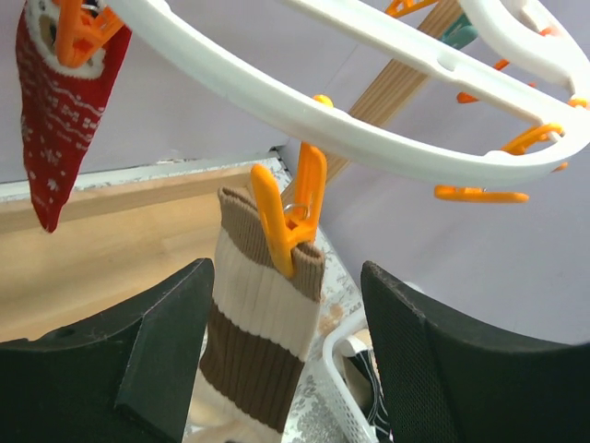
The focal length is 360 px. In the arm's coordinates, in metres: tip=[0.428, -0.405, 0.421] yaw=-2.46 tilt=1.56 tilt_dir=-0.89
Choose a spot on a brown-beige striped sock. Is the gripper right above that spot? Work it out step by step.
Brown-beige striped sock: pixel (242, 378)
Where the gripper would land: (116, 424)
Offset right in the image ≈ 0.027 m
Offset up in the image ≈ -0.016 m (measured in the arm's xy plane; from this camera angle, the point appears above the landing spot)
Image right, in the arm's axes = (cos(yaw), sin(yaw)) = (cos(-2.46), sin(-2.46)) = (-0.777, -0.630)
Image up, in the arm's axes = (-sin(yaw), cos(yaw)) = (0.630, -0.777)
Move = offset right × image right + offset up × image up = 0.027 × (-0.777, -0.630) + (-0.016) × (0.630, -0.777) = (-0.031, -0.005) m
New position = tip + move = (0.428, -0.405) + (-0.031, -0.005) = (0.397, -0.410) m
Length of the move = √((-0.031)² + (-0.005)²) = 0.031 m
Lined up (within 0.02 m)? 0.031 ≥ 0.02, so no
